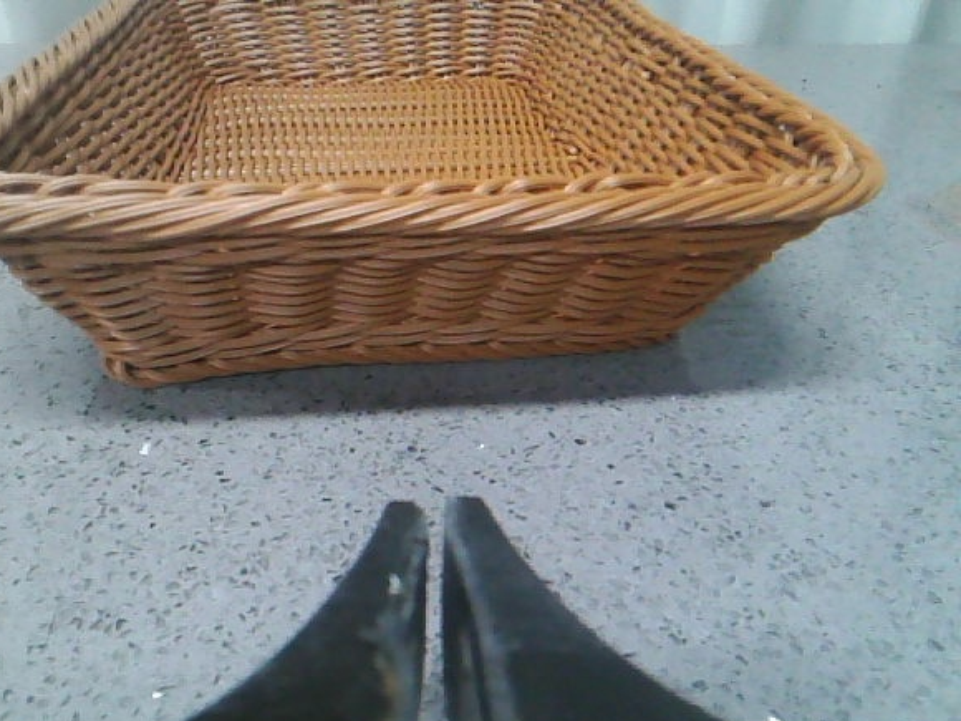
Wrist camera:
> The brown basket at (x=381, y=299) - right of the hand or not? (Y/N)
N
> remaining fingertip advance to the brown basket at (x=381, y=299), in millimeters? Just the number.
110
